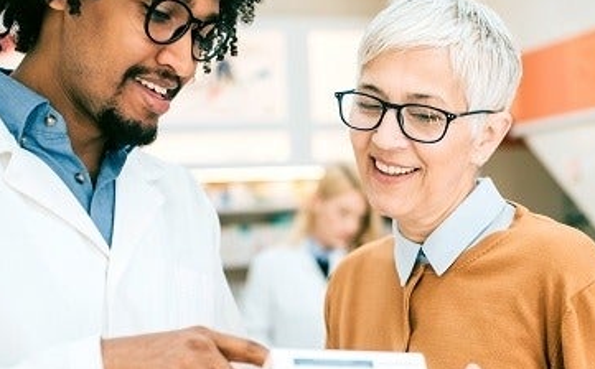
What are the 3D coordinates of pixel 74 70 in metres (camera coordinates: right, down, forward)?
(-0.34, -0.17, 1.40)

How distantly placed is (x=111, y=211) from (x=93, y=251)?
0.42 feet

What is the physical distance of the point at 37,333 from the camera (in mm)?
1199

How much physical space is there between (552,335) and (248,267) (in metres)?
5.26

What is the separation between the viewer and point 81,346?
3.36ft

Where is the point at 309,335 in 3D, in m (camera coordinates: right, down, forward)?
(0.06, 0.72, 4.17)

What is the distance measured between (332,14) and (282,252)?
10.0 ft

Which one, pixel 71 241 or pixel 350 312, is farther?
pixel 350 312

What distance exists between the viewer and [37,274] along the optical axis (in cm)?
123

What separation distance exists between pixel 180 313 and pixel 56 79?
1.36 feet

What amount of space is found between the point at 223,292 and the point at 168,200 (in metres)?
0.18

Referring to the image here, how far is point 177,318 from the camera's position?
1.35 m

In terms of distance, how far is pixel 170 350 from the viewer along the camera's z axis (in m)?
0.98

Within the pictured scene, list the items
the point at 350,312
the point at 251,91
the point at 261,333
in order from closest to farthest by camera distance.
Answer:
the point at 350,312, the point at 261,333, the point at 251,91

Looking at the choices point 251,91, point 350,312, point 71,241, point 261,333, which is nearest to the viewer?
point 71,241

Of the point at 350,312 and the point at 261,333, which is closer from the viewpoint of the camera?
the point at 350,312

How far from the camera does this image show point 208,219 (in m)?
1.55

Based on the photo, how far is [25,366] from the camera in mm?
1024

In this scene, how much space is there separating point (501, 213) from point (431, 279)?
165mm

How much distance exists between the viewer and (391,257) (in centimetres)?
153

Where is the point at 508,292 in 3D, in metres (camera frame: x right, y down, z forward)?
(0.32, 0.16, 1.31)

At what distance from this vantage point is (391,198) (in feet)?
4.68

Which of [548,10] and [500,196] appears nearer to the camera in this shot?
[500,196]
